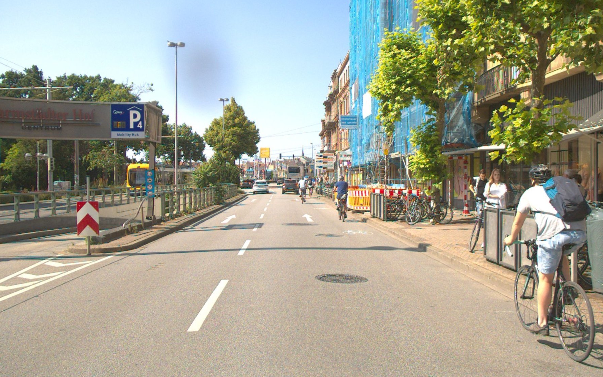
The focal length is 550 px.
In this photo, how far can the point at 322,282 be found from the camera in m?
8.37

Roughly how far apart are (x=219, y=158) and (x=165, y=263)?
56.2 meters

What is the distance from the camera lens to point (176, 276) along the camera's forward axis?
9307 mm

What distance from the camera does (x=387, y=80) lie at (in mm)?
18297

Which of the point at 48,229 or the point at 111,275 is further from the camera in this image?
the point at 48,229

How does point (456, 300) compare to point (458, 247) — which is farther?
point (458, 247)

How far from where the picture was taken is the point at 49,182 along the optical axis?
59.2 meters

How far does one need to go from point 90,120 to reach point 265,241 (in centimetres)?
776

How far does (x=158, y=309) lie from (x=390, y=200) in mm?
16844

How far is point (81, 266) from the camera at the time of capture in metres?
10.6

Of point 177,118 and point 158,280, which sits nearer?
point 158,280

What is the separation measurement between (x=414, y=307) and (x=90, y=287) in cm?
491

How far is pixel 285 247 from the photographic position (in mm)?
12925

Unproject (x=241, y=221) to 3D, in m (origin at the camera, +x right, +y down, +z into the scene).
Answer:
(-2.38, 1.24, 21.54)

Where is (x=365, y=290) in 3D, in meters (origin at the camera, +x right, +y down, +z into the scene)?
(0.91, 1.39, 7.84)

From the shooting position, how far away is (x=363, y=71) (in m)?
41.3

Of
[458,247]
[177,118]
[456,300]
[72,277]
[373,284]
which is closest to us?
[456,300]

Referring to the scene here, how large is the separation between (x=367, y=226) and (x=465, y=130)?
619cm

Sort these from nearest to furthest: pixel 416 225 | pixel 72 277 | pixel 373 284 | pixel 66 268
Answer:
1. pixel 373 284
2. pixel 72 277
3. pixel 66 268
4. pixel 416 225

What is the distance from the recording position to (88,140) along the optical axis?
58.2ft

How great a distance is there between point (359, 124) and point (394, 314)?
38.7 m

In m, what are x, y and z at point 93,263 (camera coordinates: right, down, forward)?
(-4.22, 1.44, 11.11)

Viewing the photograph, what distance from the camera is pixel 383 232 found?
17025mm
